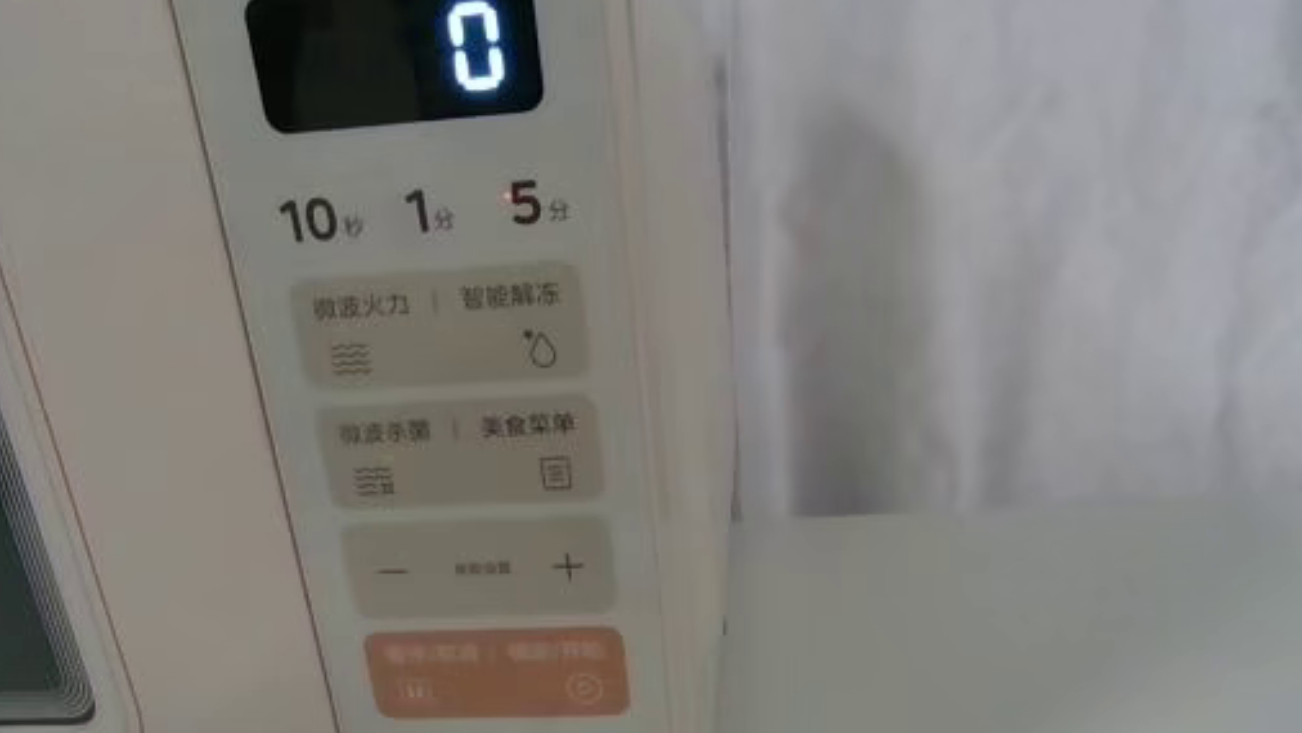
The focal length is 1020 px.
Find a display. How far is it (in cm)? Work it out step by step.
Position in the image: (407, 50)
Edge pixels: (256, 67), (535, 37)
Span in pixels = √((535 − 256)² + (67 − 37)²) = 281 px
Actual span ≈ 5.2 cm
Depth = focal length × actual span / span in pixels = 1020 × 5.2 / 281 = 18.9 cm
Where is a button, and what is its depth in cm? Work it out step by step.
Position in the image: (492, 567)
Edge pixels: (349, 572), (611, 564)
Span in pixels = √((611 − 349)² + (572 − 564)²) = 262 px
Actual span ≈ 5.8 cm
Depth = focal length × actual span / span in pixels = 1020 × 5.8 / 262 = 22.6 cm
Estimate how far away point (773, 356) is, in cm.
54.9
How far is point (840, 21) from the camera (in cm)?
48.6
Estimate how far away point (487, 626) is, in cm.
22.3
